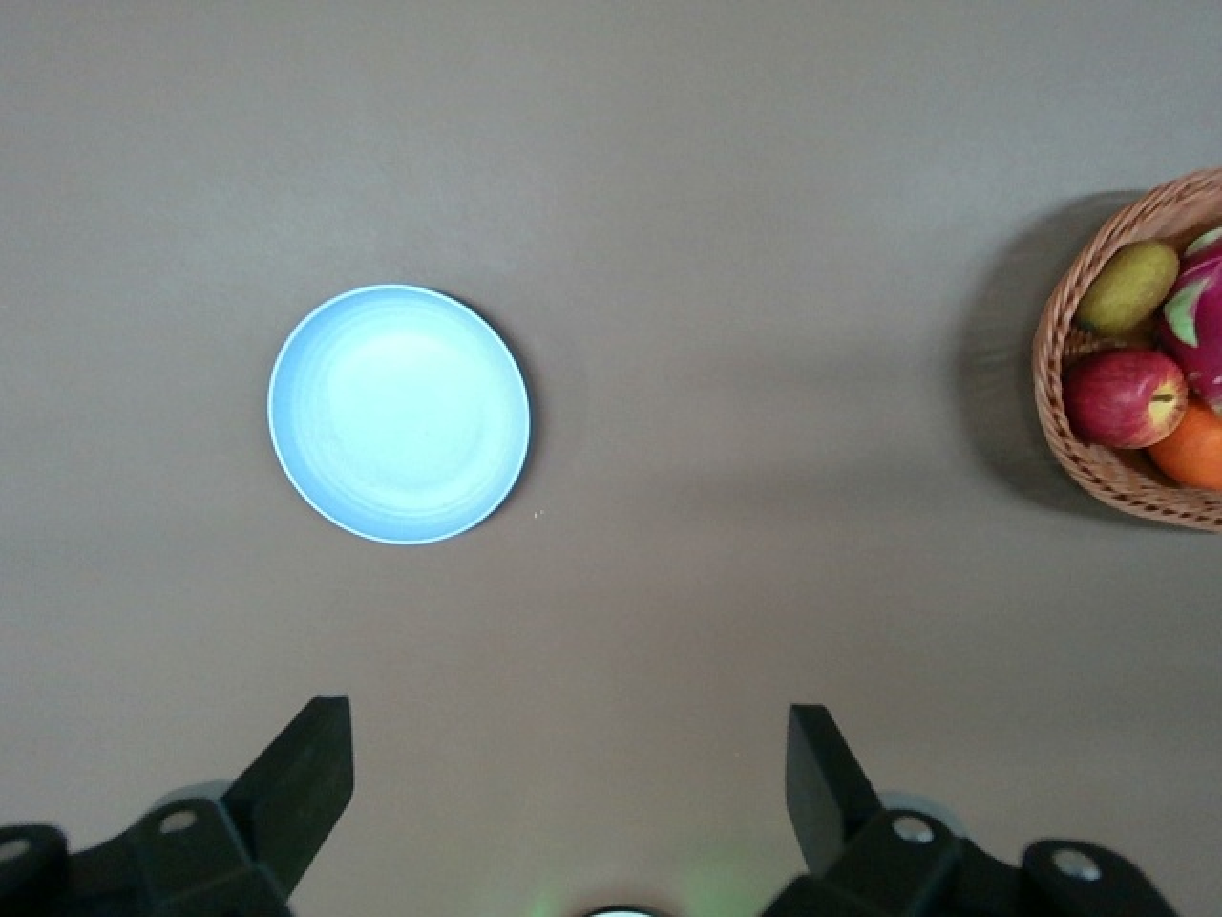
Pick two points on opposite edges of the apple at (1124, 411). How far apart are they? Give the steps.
Physical size ~ 6.8 cm
Edge pixels: (1124, 350), (1124, 447)
Size in pixels = 447 - 350 = 97 px
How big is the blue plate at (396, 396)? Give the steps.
Physical size ~ 19.9 cm
Edge pixels: (399, 285), (399, 543)
Size in pixels = 543 - 285 = 258 px
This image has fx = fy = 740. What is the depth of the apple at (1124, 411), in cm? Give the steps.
Depth = focal length * physical size / size in pixels = 740 * 6.8 / 97 = 51.9 cm
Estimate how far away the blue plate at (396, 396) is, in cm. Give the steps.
Depth = focal length * physical size / size in pixels = 740 * 19.9 / 258 = 57.1 cm
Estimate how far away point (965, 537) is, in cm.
60.4
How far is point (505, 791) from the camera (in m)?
0.66
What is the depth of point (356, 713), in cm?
64.2
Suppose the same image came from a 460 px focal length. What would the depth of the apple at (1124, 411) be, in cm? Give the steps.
Depth = focal length * physical size / size in pixels = 460 * 6.8 / 97 = 32.2 cm
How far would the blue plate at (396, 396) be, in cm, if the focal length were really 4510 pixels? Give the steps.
Depth = focal length * physical size / size in pixels = 4510 * 19.9 / 258 = 347.9 cm
